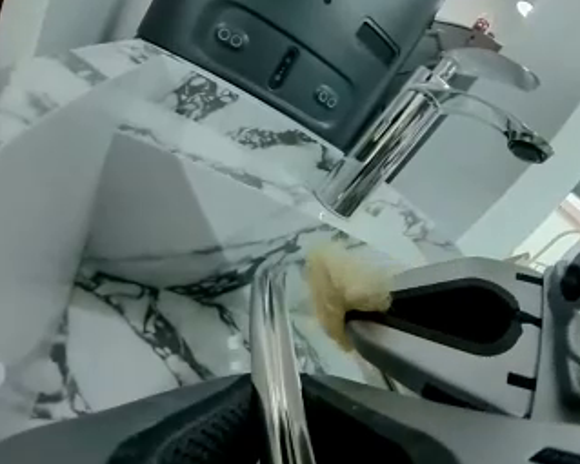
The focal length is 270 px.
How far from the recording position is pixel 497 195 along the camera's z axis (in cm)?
46.1

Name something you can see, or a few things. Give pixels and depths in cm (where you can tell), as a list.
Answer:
- glass pot lid (277, 379)
- scrubber (333, 282): 16.5 cm

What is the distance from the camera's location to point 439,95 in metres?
0.217

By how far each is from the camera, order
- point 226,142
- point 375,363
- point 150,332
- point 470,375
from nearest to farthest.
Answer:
1. point 470,375
2. point 375,363
3. point 150,332
4. point 226,142

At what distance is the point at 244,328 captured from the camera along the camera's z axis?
10.92 inches

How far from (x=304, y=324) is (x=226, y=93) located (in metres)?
0.276

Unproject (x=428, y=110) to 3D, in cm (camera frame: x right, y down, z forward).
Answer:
(12.5, -11.0, 22.7)

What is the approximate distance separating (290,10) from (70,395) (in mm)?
663

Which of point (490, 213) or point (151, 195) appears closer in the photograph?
point (151, 195)

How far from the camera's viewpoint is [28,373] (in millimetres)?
122

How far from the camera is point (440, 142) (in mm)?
585

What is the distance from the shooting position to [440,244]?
1.280 ft

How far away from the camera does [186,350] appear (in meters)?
0.218

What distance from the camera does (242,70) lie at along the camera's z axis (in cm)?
51.7

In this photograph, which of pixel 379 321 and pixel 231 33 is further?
pixel 231 33

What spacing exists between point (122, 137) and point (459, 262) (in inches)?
9.08

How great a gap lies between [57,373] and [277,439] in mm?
166

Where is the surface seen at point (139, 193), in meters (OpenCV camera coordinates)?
(-0.107, -0.028, 0.179)
